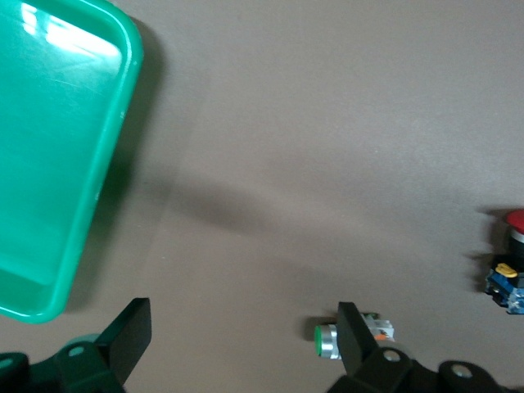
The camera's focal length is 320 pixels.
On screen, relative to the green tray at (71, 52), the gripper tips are lower.
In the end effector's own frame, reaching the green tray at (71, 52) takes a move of 12.8 centimetres left, 16.2 centimetres up and 7.6 centimetres forward.
